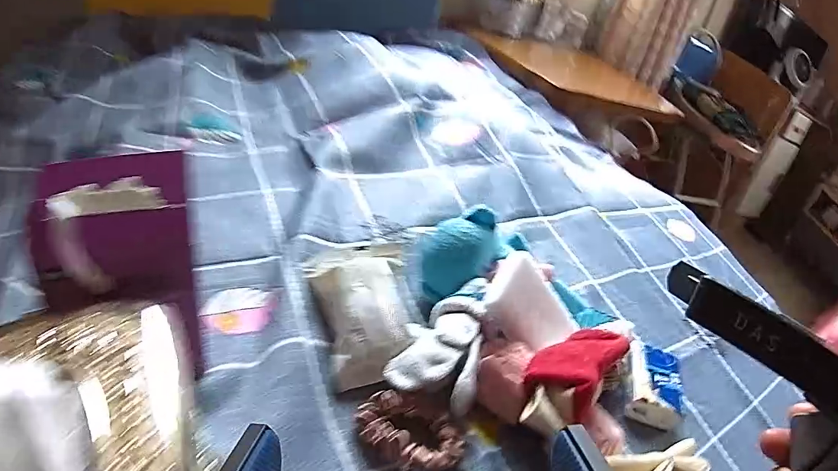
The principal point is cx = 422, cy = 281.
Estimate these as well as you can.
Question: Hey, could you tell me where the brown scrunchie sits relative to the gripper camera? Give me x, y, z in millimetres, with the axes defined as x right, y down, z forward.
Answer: (-22, 76, 299)

